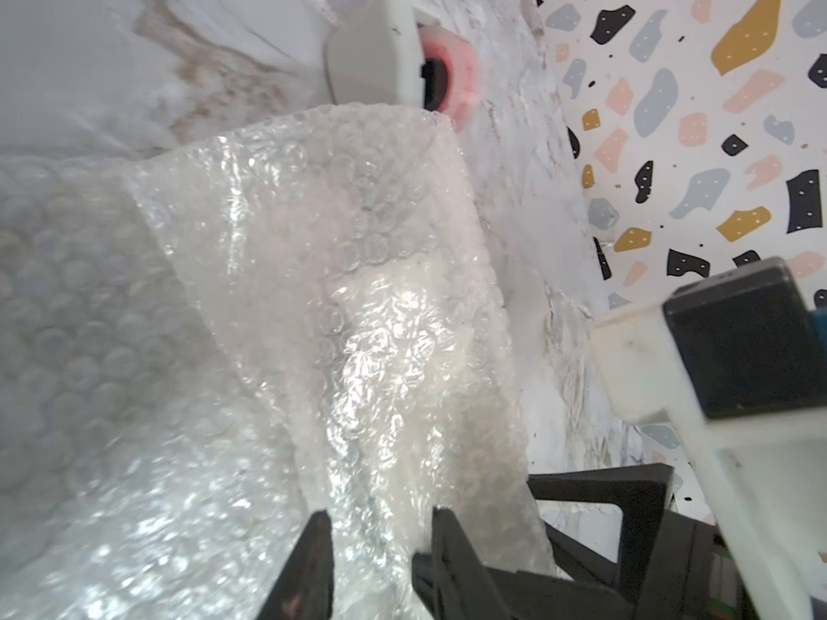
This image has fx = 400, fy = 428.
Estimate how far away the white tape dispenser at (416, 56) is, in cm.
20.9
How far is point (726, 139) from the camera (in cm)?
40.5
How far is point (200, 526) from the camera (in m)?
0.14
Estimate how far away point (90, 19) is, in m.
0.14
